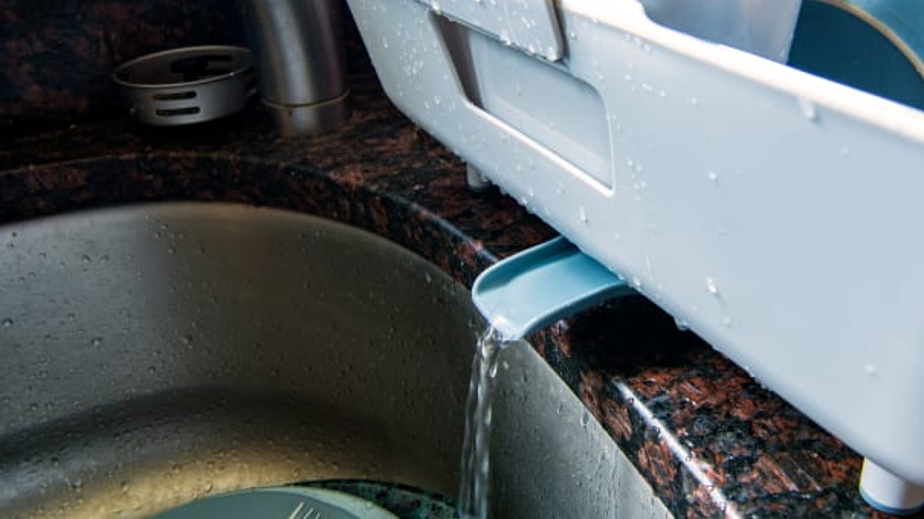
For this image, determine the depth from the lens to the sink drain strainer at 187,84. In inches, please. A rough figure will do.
Maybe 23 in.
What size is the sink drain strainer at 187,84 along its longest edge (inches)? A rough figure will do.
It comes to about 3 in.
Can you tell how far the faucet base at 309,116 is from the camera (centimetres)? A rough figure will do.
It's 61 cm away.
